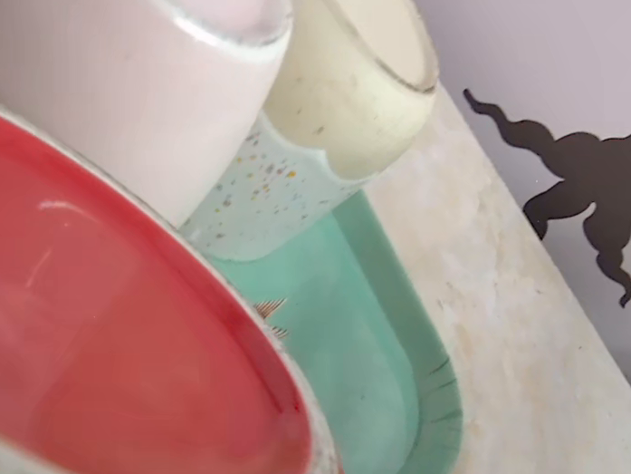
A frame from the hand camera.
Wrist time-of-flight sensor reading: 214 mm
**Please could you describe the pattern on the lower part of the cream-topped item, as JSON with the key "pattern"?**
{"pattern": "small multicoloured speckles on a pale background"}

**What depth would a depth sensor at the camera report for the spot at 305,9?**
0.189 metres.

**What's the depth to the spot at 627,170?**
0.568 metres.

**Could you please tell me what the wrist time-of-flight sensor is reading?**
The wrist time-of-flight sensor is reading 214 mm.

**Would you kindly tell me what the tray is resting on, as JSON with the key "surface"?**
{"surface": "a pale beige, mottled, stone-like surface"}

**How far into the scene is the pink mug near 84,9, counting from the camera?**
0.118 metres.

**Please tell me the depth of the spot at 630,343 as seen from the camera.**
0.629 metres.

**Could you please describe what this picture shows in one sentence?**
A close-up view shows a red-coated, rounded item in the foreground, with pale pink and cream-and-speckled cup-like items on a green tray behind it.

